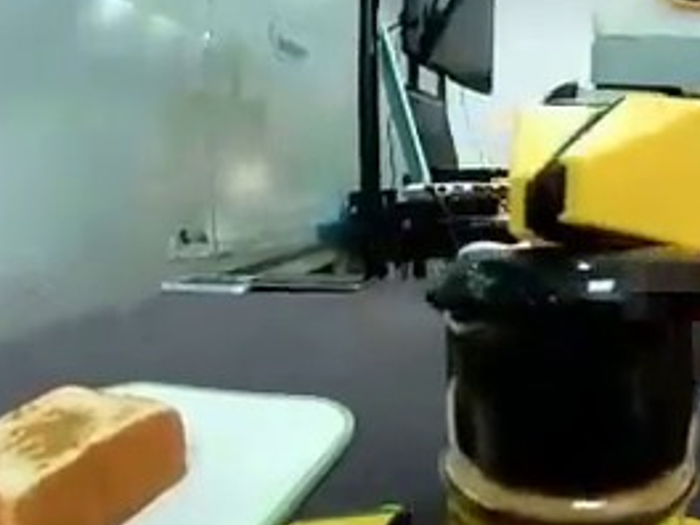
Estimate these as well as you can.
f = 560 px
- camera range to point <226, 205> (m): 1.21
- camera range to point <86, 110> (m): 0.78
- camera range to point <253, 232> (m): 1.32
